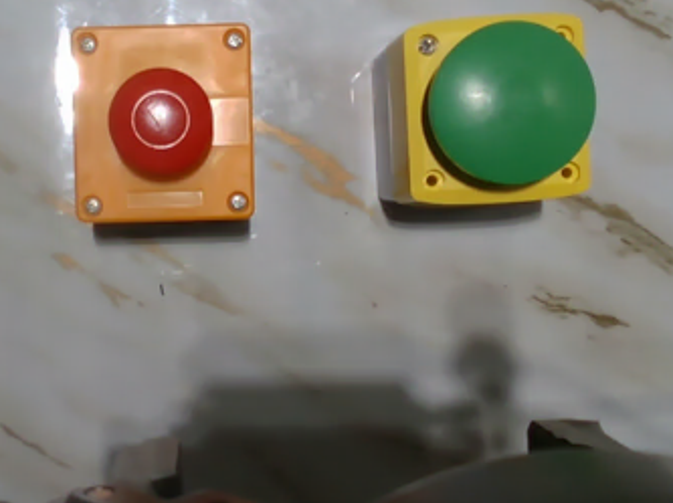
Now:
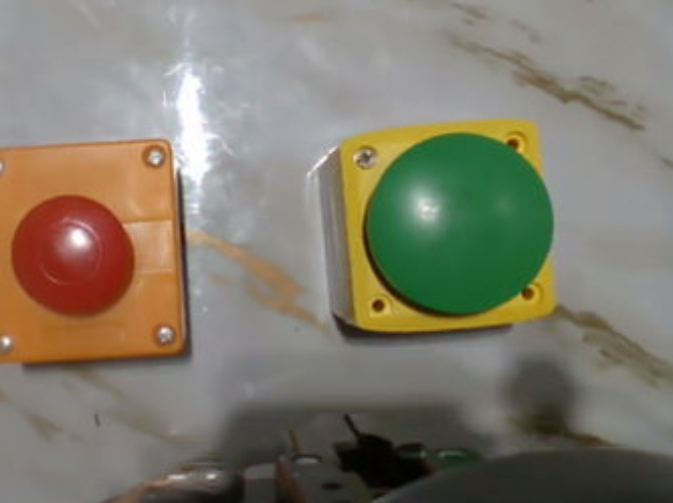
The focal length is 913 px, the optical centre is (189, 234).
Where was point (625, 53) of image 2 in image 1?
out of view
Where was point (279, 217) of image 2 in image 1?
[334, 109]
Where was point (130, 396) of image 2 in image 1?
[192, 269]
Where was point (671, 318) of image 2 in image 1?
out of view
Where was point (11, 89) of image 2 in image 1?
out of view
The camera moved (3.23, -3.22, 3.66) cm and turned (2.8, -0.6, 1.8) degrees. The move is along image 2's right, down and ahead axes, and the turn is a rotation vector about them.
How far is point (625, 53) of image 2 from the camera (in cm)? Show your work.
In image 1: out of view, so can't triangulate
Depth ≈ 39.1 cm
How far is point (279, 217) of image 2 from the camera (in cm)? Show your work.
In image 1: (334, 109)
Lens distortion: small
With the camera's turn undone = (334, 109) rotated by (-2.8, 0.6, -1.8) degrees = (340, 149)
Disparity in y = 149 - 217 = -68 px
Pixels from centre = 149 - 234 = -85 px
Depth = (focal length × move down - pixels from centre × move ahead) / disparity = (913 × (-3.22) - (-85) × 3.66) / (-68) = (-2939.86 - (-311.1)) / (-68) = -2628.76 / (-68) = 38.7 cm
